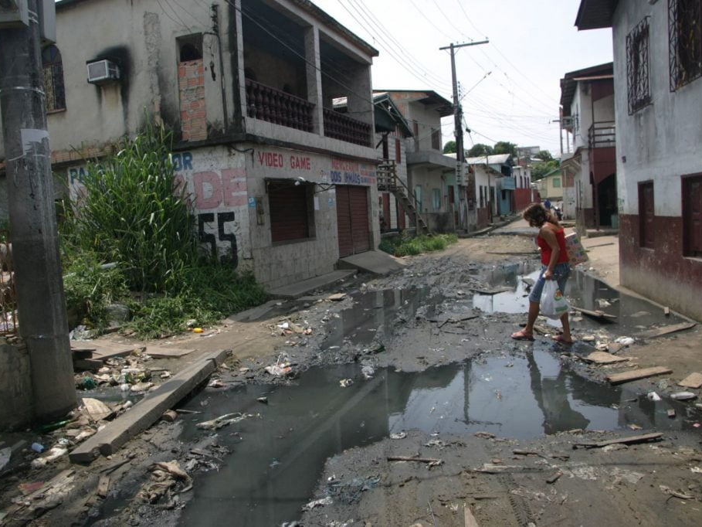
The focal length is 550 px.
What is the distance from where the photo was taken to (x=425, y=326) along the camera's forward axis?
834 cm

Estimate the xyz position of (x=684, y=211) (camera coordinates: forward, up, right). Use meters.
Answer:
(8.10, 0.75, 4.82)

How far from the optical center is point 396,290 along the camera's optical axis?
12764mm

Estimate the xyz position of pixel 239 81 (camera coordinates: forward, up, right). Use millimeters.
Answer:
(11264, 3710, -2270)

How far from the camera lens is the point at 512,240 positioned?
88.2 feet

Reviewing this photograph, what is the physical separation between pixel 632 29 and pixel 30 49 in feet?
31.2

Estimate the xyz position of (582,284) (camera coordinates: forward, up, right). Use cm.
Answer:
(1233, -47, 511)

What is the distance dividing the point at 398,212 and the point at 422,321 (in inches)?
782

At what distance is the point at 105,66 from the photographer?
1177cm

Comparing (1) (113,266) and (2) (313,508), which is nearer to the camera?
(2) (313,508)

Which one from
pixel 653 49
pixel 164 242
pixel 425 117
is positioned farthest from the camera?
pixel 425 117

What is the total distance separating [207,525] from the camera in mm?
3310

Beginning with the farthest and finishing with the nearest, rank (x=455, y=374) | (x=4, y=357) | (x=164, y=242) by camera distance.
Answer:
(x=164, y=242) → (x=455, y=374) → (x=4, y=357)

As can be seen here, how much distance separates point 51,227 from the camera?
5004 millimetres

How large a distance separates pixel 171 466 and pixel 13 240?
258cm

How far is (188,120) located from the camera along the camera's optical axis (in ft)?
38.2

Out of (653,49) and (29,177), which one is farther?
(653,49)

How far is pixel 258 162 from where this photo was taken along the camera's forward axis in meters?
11.9

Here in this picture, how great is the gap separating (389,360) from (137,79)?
9058 mm

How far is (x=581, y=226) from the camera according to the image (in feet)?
85.2

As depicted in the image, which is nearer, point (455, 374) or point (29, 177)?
point (29, 177)

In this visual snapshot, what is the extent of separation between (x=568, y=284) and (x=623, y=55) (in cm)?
486

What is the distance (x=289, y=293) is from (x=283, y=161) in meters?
3.21
